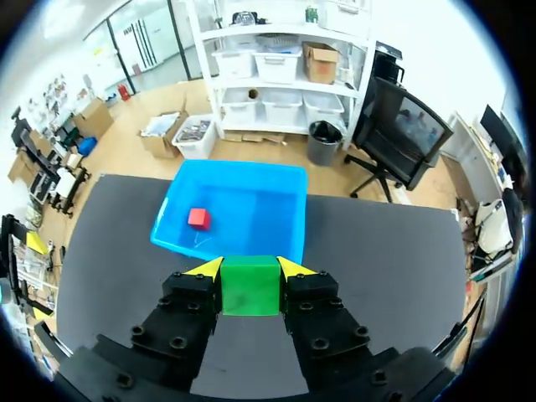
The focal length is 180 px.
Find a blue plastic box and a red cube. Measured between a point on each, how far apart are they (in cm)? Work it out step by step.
Blue plastic box: at (254, 201), depth ≈ 33.3 cm
Red cube: at (198, 218), depth ≈ 28.9 cm
Offset in the image plane ≈ 9.9 cm
Depth offset = 33.3 − 28.9 = 4.4 cm
Straight-line distance = √(offset in the image plane² + depth offset²) = √(9.9² + 4.4²) = 10.8 cm
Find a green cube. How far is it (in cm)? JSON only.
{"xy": [249, 278], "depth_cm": 9.3}
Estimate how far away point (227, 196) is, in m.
0.343
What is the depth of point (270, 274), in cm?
9.4
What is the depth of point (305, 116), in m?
1.257
